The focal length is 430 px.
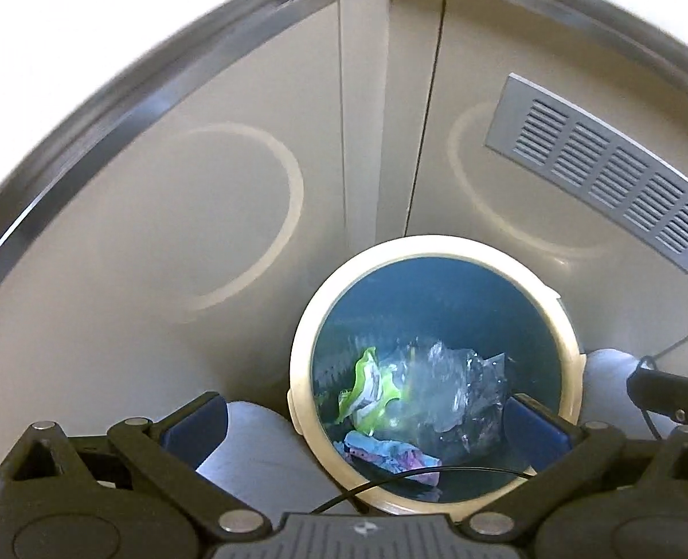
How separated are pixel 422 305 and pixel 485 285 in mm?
92

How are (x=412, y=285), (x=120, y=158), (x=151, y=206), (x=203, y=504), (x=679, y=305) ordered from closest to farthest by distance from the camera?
(x=203, y=504) < (x=120, y=158) < (x=151, y=206) < (x=679, y=305) < (x=412, y=285)

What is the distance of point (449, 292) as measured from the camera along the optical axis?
1.609 feet

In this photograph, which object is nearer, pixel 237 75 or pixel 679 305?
pixel 237 75

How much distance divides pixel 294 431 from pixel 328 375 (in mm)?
127

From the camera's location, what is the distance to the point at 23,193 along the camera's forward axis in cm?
13.6

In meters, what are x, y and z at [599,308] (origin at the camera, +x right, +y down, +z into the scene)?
(0.284, 0.031, 0.415)

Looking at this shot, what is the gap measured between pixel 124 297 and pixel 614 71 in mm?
344

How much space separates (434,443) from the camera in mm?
526

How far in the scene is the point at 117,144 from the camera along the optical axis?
0.556 feet

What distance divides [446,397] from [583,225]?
0.961ft

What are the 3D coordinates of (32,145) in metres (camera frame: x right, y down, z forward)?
(-0.116, -0.050, 0.122)

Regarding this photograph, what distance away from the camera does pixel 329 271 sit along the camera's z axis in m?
0.501

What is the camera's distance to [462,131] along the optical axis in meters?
0.361

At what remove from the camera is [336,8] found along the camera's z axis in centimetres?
24.5

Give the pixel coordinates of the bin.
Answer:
[568,346]

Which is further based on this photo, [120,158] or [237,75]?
[237,75]

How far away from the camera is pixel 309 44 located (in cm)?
24.7
